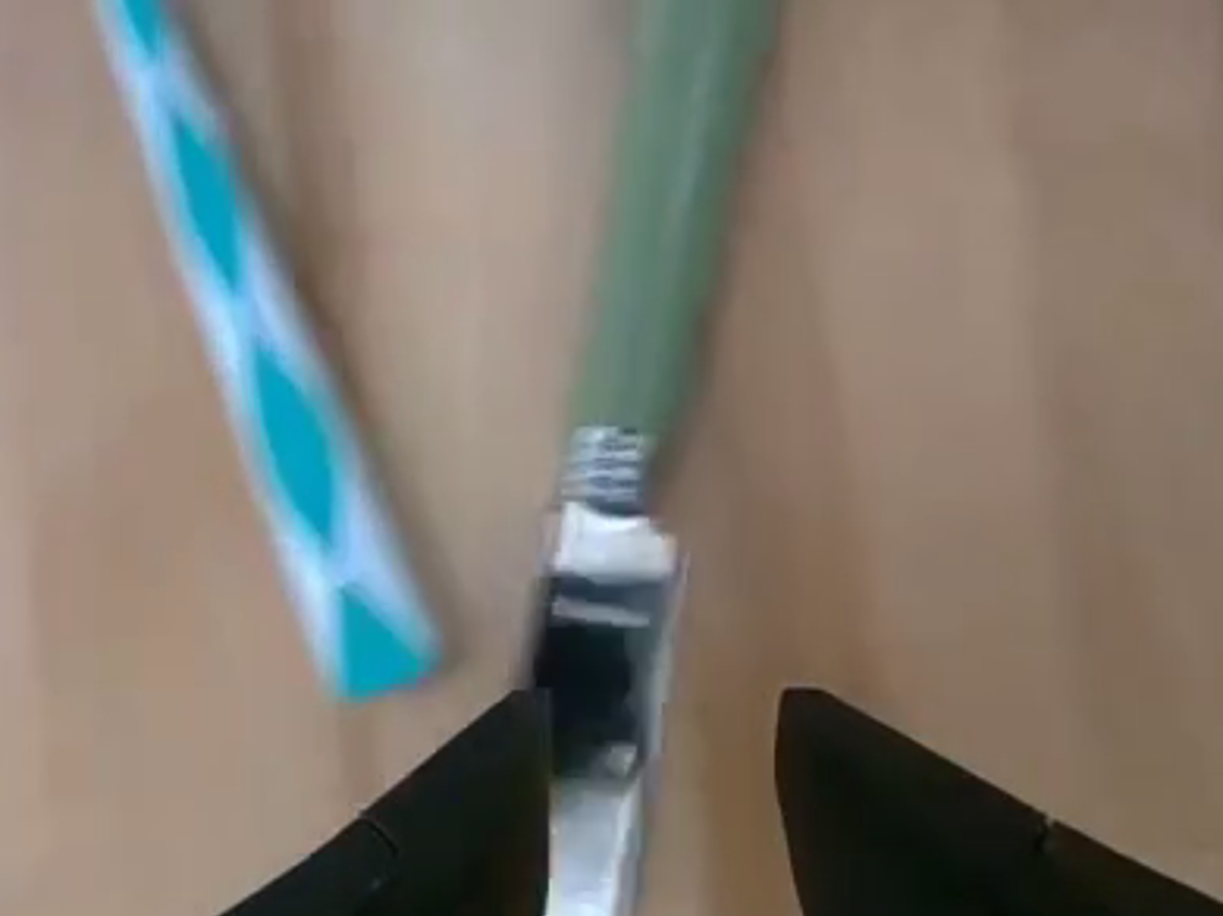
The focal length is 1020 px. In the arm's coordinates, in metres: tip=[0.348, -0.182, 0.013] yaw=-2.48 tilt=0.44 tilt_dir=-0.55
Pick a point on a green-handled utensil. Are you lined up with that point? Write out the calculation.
Green-handled utensil: at (656, 186)
Going straight down, the gripper lands at: (671, 742)
Error right in the picture ≈ -0.001 m
Error up in the picture ≈ 0.068 m
Picture right, in the arm's axes = (cos(yaw), sin(yaw)) = (cos(-2.48), sin(-2.48)) = (-0.789, -0.614)
Picture up, in the arm's axes = (-sin(yaw), cos(yaw)) = (0.614, -0.789)
Move = error right * picture right + error up * picture up = -0.001 * (-0.789, -0.614) + 0.068 * (0.614, -0.789) = (0.043, -0.053) m
Goal = tip + move = (0.348, -0.182) + (0.043, -0.053) = (0.391, -0.235) m
Length of the move = sqrt(0.043^2 + (-0.053)^2) = 0.068 m
Lined up (within 0.02 m)? 0.068 >= 0.02, so no
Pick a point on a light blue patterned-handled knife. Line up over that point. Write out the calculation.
Light blue patterned-handled knife: at (368, 628)
Going straight down, the gripper lands at: (671, 742)
Error right in the picture ≈ -0.037 m
Error up in the picture ≈ 0.013 m
Picture right, in the arm's axes = (cos(yaw), sin(yaw)) = (cos(-2.48), sin(-2.48)) = (-0.789, -0.614)
Picture up, in the arm's axes = (-sin(yaw), cos(yaw)) = (0.614, -0.789)
Move = error right * picture right + error up * picture up = -0.037 * (-0.789, -0.614) + 0.013 * (0.614, -0.789) = (0.037, 0.012) m
Goal = tip + move = (0.348, -0.182) + (0.037, 0.012) = (0.385, -0.170) m
Length of the move = sqrt(0.037^2 + 0.012^2) = 0.039 m
Lined up already (within 0.02 m)? 0.039 >= 0.02, so no
